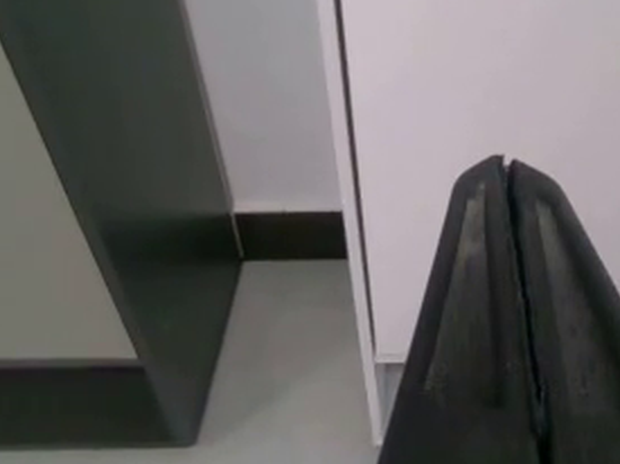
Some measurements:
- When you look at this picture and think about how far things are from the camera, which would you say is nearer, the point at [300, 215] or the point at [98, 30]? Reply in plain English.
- The nearer one is the point at [98, 30].
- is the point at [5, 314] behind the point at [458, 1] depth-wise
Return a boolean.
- True
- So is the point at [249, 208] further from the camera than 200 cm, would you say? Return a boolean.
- False
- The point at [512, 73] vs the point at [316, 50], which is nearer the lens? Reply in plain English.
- The point at [512, 73] is closest.
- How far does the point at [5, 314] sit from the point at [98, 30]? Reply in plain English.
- Best guess: 23.2 cm.
